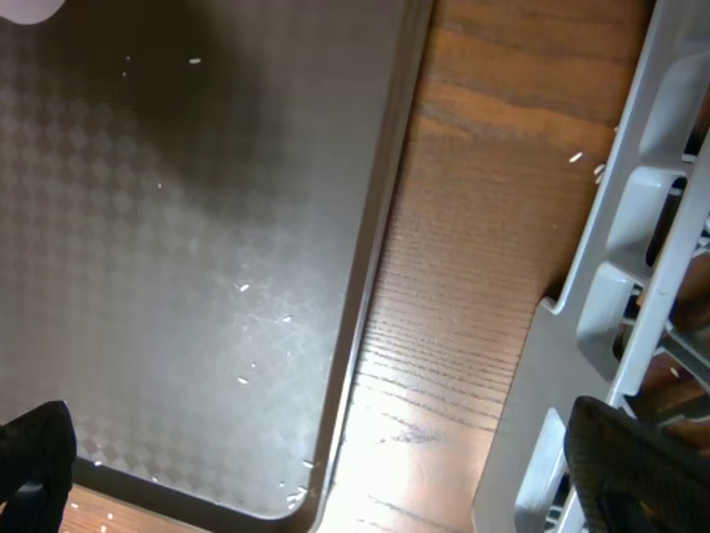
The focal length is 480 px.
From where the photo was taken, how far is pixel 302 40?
0.851 ft

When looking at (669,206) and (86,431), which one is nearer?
(669,206)

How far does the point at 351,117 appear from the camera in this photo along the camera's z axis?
10.45 inches

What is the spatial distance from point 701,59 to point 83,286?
0.350 metres

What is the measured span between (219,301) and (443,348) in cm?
14.2

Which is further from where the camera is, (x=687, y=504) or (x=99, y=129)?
(x=99, y=129)

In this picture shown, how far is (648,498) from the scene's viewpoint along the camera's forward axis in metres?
0.076

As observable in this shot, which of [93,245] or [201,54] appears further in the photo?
[93,245]

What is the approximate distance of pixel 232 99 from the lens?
0.273m

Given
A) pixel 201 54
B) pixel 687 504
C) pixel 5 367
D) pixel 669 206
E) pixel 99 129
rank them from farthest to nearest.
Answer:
pixel 5 367, pixel 99 129, pixel 201 54, pixel 669 206, pixel 687 504

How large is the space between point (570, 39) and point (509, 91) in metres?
0.036

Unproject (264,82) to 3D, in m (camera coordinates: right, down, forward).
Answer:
(-0.052, -0.104, 0.268)

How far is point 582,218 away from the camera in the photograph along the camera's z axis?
0.262m

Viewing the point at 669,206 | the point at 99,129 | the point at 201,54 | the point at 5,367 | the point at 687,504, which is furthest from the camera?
the point at 5,367

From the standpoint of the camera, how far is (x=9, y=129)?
29.9 centimetres

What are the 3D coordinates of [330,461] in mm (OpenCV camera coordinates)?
(-17, 130, 320)

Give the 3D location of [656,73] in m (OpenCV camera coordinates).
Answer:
(0.116, -0.075, 0.193)

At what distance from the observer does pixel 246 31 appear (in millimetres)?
263

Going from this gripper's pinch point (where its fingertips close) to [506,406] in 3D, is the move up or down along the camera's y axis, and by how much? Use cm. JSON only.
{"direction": "down", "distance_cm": 4.8}

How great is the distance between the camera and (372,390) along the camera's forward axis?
1.000 ft

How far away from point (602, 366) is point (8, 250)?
1.210 ft

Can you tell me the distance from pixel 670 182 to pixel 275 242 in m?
0.196

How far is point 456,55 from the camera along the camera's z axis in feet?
0.825

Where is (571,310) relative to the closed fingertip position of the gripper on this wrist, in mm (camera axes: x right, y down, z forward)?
(105, -14, 132)

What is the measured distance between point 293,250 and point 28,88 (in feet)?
0.659

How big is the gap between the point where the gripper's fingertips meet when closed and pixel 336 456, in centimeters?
24.4

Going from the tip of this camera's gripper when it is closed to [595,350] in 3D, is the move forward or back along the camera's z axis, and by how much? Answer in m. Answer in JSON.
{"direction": "forward", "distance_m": 0.114}
